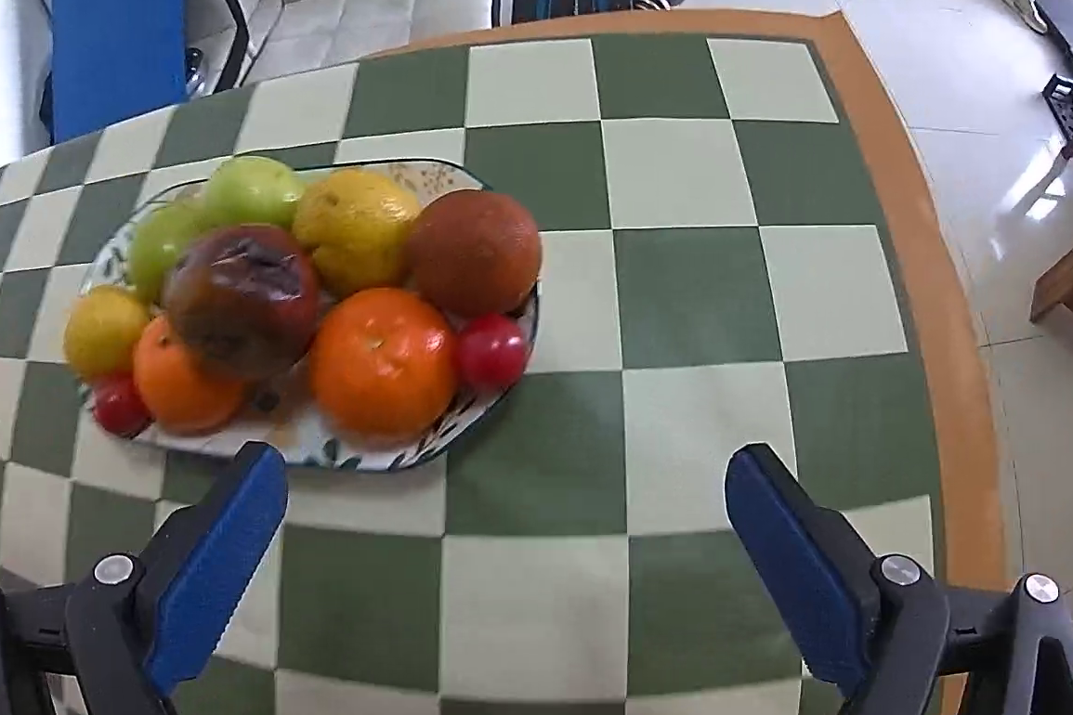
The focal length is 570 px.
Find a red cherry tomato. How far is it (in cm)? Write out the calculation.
Position in the image: (490, 347)
Edges: (492, 314), (492, 389)
Apparent size = 389 - 314 = 75 px
Actual size ~ 3.0 cm
Depth = focal length * actual size / apparent size = 570 * 3.0 / 75 = 22.8 cm
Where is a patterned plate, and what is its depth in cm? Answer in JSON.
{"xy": [283, 419], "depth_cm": 25.7}
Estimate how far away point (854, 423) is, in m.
0.233
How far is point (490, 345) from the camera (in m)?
0.224
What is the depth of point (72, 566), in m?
0.240
